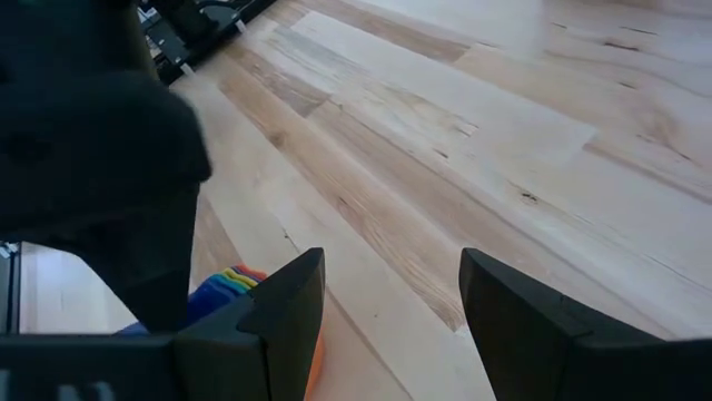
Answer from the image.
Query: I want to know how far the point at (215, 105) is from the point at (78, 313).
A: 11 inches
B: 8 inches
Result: A
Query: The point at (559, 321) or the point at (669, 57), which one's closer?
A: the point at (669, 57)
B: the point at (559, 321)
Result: B
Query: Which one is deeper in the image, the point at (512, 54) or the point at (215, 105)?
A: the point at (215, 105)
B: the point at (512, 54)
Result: A
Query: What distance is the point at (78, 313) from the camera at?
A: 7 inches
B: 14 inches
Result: B
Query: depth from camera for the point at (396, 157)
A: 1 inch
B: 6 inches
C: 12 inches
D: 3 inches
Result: C
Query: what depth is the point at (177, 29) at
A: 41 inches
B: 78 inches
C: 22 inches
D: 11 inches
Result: C
